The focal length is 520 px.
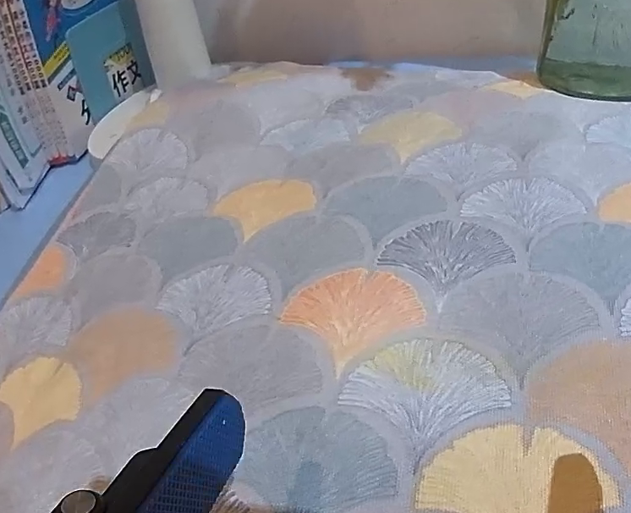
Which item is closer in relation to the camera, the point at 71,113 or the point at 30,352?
the point at 30,352

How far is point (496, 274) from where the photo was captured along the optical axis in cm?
19.1

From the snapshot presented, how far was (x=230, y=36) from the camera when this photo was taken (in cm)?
44.1

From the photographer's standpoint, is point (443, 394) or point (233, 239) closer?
point (443, 394)

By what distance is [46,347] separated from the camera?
219 mm

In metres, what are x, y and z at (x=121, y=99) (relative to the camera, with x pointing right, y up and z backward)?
(-0.183, 0.136, -0.435)

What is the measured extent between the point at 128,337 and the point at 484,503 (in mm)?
156

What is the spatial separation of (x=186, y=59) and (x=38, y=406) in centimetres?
29.5

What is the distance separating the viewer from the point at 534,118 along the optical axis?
0.27 metres

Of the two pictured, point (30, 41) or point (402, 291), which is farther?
point (30, 41)

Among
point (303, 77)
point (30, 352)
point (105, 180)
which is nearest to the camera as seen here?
point (30, 352)

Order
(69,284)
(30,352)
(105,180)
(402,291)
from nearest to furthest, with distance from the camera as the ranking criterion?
(402,291), (30,352), (69,284), (105,180)

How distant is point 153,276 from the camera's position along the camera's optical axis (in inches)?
9.42

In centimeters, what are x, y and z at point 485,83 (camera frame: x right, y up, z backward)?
(11.2, 11.8, -32.4)

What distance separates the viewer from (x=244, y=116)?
32.7 cm

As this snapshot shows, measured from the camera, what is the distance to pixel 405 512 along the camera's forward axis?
13.2 centimetres

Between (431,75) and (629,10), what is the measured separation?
0.481 ft

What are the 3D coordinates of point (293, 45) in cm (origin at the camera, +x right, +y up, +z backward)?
(-2.7, 18.1, -42.8)

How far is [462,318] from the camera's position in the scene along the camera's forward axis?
0.18 m

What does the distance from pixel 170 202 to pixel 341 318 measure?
0.453 feet

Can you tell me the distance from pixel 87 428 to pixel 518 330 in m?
0.17

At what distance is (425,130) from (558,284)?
13.7 centimetres

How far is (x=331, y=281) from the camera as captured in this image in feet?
0.69
